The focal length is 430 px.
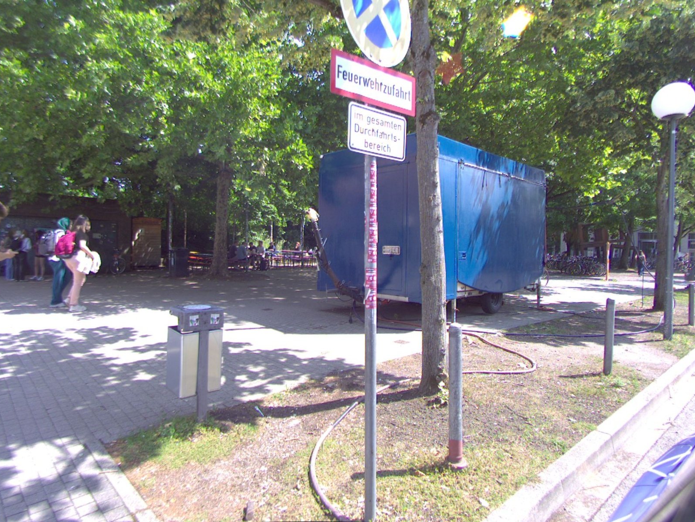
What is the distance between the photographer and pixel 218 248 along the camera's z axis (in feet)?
52.0

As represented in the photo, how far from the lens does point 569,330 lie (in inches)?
298

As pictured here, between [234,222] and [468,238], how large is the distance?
25253mm

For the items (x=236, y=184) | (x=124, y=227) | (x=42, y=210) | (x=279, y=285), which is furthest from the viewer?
(x=124, y=227)

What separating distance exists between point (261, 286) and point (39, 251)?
6.25 m

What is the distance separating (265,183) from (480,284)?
4389mm

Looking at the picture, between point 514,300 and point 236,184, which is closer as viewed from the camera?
point 236,184

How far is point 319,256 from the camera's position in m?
6.85

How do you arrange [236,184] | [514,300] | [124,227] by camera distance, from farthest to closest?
[124,227], [514,300], [236,184]

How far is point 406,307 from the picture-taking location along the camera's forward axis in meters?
9.07

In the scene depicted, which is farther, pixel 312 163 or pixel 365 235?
pixel 312 163

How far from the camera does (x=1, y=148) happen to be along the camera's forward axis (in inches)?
492

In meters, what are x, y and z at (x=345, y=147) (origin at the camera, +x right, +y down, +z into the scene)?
(-0.01, -0.56, 2.23)

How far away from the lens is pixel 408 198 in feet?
22.7

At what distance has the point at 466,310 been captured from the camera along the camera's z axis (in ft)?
30.0

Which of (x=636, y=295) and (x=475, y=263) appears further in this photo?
(x=636, y=295)

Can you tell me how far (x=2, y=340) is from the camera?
5.34m

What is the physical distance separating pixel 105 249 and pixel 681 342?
1925cm

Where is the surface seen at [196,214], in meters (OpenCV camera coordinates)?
(-10.27, -3.03, 28.55)

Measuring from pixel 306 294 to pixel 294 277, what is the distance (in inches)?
221

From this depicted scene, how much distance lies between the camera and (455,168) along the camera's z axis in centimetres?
720

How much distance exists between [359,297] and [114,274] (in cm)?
1350

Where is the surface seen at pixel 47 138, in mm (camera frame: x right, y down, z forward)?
(-6661, -2605, 9092)
